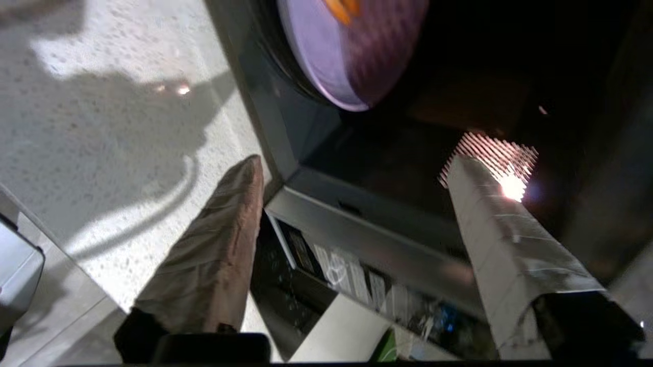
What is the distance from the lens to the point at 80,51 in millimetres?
183

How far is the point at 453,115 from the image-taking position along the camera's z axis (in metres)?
0.295

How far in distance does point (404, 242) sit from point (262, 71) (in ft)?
0.564

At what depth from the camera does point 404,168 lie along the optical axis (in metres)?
0.270

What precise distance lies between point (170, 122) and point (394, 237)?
0.637 ft

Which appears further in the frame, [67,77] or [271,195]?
[271,195]

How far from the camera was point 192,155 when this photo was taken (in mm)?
268

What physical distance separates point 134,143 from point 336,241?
0.171 m

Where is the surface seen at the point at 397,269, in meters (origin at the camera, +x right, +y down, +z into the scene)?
(0.055, 0.064, 0.265)

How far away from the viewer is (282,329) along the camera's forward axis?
48.7cm

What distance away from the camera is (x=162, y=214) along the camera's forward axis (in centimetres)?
26.4

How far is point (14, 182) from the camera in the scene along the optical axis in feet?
0.587

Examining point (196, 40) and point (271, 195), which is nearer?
point (196, 40)

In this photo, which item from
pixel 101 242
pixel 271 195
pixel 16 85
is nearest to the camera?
pixel 16 85

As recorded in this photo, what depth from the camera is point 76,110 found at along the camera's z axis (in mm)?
191

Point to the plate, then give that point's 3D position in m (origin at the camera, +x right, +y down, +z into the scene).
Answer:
(352, 56), at (0.021, -0.112, 0.280)

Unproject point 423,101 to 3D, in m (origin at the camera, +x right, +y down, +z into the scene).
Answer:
(0.091, -0.084, 0.315)

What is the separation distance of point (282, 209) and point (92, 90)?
175 mm
